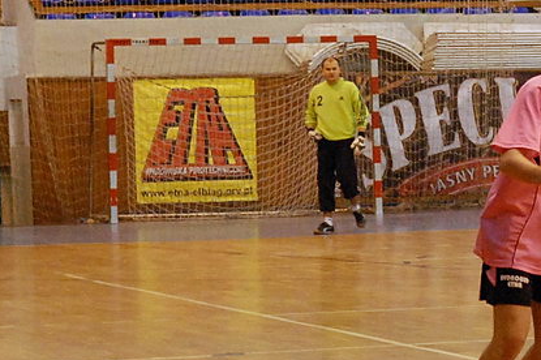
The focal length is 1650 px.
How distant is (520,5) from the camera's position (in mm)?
26307

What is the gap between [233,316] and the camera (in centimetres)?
1177

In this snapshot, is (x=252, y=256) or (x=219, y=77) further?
(x=219, y=77)

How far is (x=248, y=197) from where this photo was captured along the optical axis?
23852mm

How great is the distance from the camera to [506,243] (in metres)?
6.00

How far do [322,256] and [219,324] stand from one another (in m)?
5.33

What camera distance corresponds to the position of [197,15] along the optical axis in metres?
24.6

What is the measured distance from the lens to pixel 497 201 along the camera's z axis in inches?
239

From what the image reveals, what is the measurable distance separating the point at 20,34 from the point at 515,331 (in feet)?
61.1

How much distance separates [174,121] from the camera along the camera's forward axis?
23.4 metres

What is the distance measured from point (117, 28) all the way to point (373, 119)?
384cm

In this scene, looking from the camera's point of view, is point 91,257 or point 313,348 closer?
point 313,348

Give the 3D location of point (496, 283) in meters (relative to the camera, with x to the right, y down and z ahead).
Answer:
(0.83, 0.38, 6.01)

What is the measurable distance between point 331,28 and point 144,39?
3176 mm

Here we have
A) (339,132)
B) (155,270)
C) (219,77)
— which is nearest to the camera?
(155,270)

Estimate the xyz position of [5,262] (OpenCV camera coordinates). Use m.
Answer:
(-2.68, 0.84, 16.66)

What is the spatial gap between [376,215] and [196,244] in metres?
4.83

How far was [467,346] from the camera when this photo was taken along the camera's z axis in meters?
10.0

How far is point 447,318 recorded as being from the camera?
11.4m

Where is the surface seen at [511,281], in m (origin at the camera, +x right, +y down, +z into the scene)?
(0.88, 0.37, 5.97)

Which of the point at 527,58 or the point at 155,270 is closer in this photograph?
the point at 155,270

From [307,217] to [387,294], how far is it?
406 inches

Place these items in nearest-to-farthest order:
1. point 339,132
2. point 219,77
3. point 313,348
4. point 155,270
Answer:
point 313,348 < point 155,270 < point 339,132 < point 219,77
